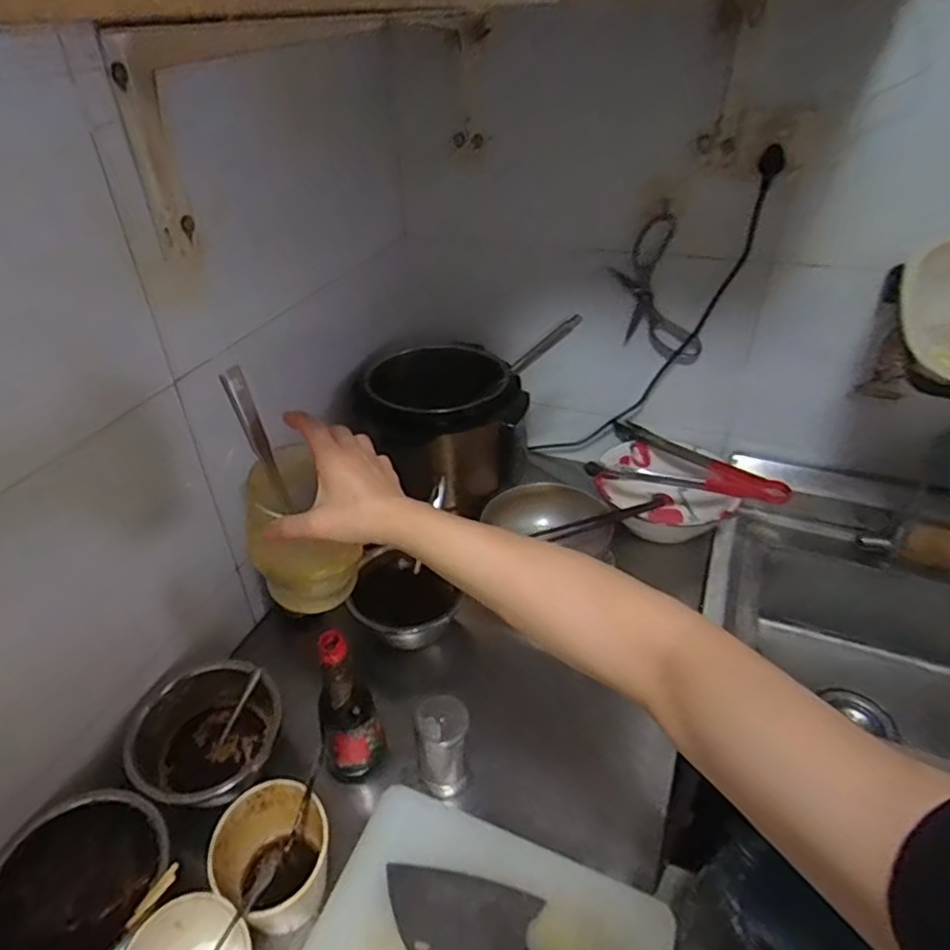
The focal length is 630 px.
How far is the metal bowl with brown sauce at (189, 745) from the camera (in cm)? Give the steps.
Edges: (126, 734), (278, 734)
Real size parallel to the image plane: about 18.1 cm
Size in pixels = 278 - 126 = 152 px
Depth = focal length * real size / size in pixels = 630 * 18.1 / 152 = 75.0 cm
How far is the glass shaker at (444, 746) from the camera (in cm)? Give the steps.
Edges: (442, 694), (442, 799)
Real size parallel to the image plane: about 12.1 cm
Size in pixels = 799 - 694 = 105 px
Depth = focal length * real size / size in pixels = 630 * 12.1 / 105 = 72.6 cm
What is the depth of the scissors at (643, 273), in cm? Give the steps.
Edges: (663, 203), (693, 363)
Real size parallel to the image plane: about 25.6 cm
Size in pixels = sqrt((693 - 663)^2 + (363 - 203)^2) = 163 px
Depth = focal length * real size / size in pixels = 630 * 25.6 / 163 = 98.9 cm
